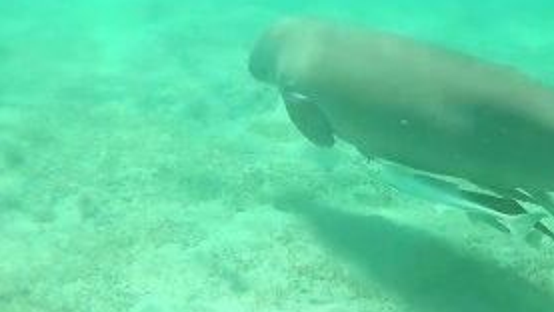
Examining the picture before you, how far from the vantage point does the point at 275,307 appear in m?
5.86

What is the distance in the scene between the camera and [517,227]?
16.9 feet

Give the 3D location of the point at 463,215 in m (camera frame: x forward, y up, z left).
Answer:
(7.43, -0.55, -1.75)

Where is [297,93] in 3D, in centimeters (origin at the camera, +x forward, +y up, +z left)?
(715, 57, -18)

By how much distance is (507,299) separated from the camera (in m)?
5.95

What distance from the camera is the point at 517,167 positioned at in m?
5.64

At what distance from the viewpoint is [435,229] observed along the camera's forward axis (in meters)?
7.04

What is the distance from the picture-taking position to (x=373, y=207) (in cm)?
757

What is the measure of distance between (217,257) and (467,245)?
211 cm

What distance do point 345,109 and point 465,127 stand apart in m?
1.19

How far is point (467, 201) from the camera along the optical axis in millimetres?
5419

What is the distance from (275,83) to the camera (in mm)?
7886

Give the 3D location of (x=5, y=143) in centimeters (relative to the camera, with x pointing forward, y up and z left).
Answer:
(887, 15, 305)

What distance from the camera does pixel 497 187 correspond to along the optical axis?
5.95m
